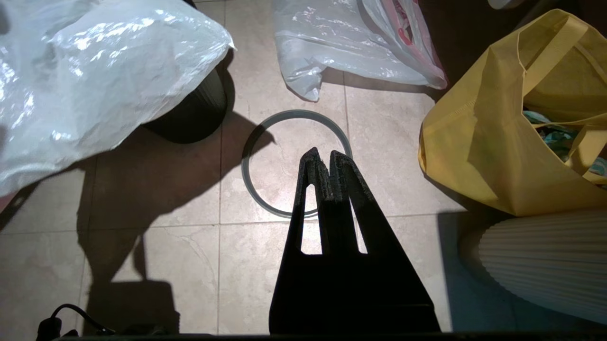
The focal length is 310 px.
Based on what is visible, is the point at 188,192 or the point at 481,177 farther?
the point at 188,192

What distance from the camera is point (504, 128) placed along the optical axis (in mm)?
468

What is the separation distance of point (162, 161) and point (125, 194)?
113mm

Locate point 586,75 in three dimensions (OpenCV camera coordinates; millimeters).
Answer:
(368, -124, 395)

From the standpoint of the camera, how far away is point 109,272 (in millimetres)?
671

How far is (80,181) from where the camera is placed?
718 millimetres

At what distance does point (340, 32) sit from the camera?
0.71 metres

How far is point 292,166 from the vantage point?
712 mm

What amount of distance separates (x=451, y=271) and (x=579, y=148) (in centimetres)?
37.5

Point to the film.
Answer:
[95,70]

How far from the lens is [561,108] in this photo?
0.47 meters

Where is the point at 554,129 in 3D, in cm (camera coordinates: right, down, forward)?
(40.4, -6.6, 48.8)

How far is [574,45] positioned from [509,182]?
8.69 inches

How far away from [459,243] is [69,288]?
34.08 inches

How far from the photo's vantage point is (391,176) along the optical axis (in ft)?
2.30

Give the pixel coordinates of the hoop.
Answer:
(293,113)

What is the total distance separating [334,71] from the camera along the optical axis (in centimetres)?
76.3

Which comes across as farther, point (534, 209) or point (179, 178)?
point (179, 178)
